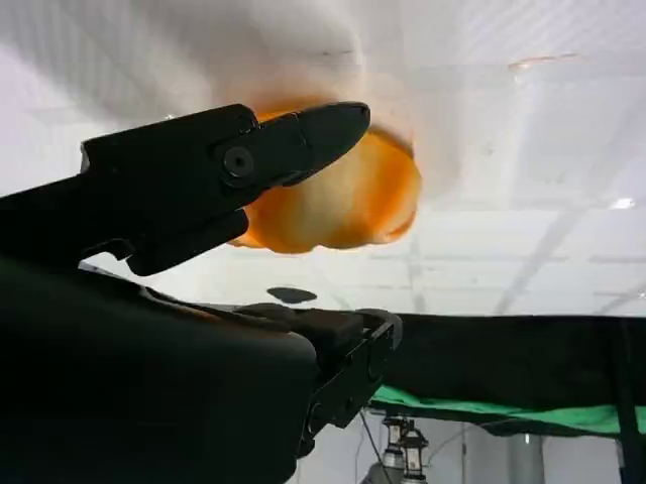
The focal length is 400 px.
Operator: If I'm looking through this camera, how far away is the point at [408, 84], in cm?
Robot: 14.6 cm.
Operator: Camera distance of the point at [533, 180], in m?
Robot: 0.198 m.
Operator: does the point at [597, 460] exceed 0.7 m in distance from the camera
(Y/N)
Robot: Y.
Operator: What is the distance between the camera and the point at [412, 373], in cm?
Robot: 78.2 cm.
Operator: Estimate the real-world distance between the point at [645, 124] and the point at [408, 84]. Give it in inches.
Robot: 3.6 in.
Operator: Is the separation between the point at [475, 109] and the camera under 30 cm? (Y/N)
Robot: Y.
